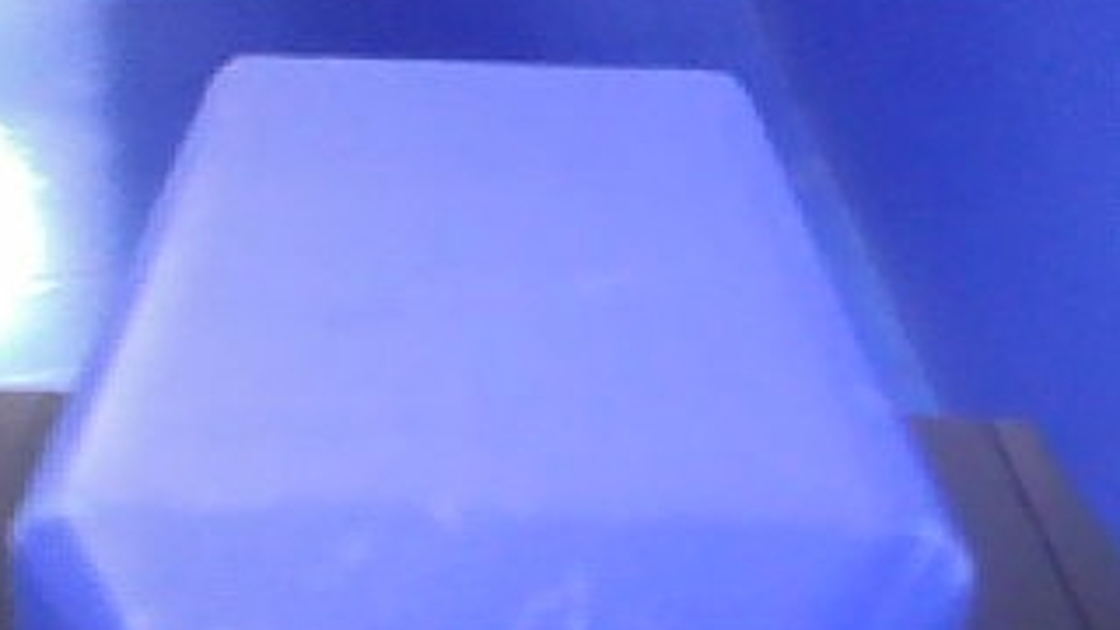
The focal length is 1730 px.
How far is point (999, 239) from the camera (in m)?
0.378
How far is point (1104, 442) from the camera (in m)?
0.345
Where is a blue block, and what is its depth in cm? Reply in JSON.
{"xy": [498, 568], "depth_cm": 7.5}
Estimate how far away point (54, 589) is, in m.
0.075
